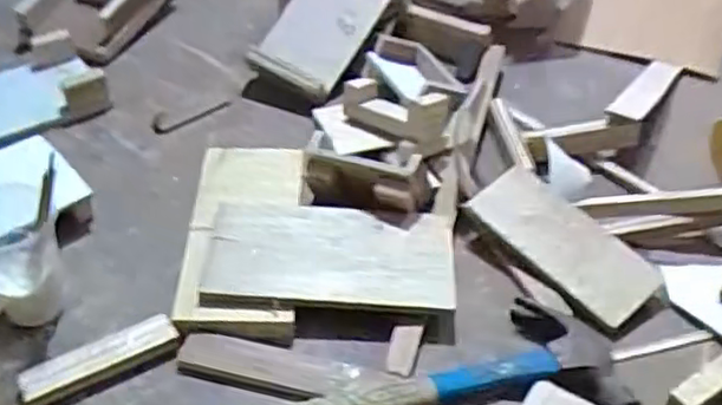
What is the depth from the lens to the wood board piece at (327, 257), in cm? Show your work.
Edge pixels: (208, 249), (454, 264)
Actual span across the view ≈ 19.8 cm
Span in the image = √((454 - 208)² + (264 - 249)²) = 246 px
Focal length ≈ 780 px
Depth = focal length × actual span / span in the image = 780 × 19.8 / 246 = 62.8 cm
